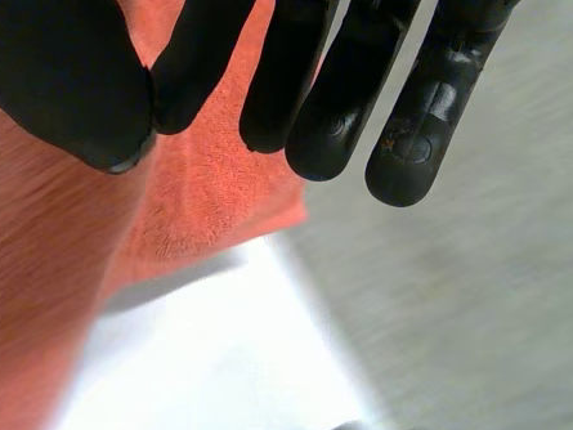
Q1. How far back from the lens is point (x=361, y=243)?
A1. Roughly 64.3 cm from the viewpoint.

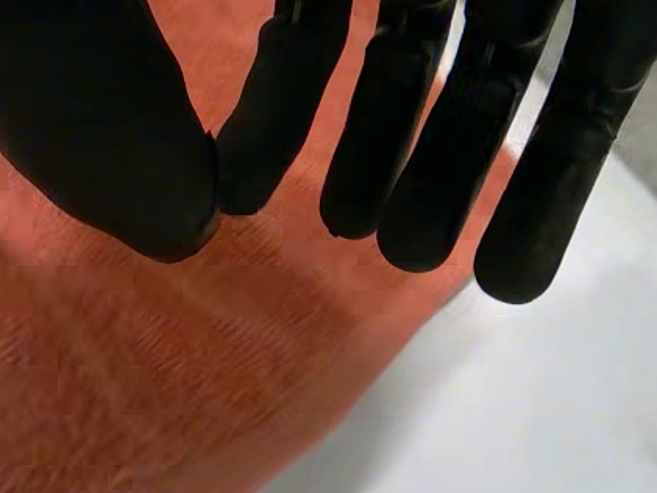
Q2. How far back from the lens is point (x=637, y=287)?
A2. Roughly 38.2 cm from the viewpoint.

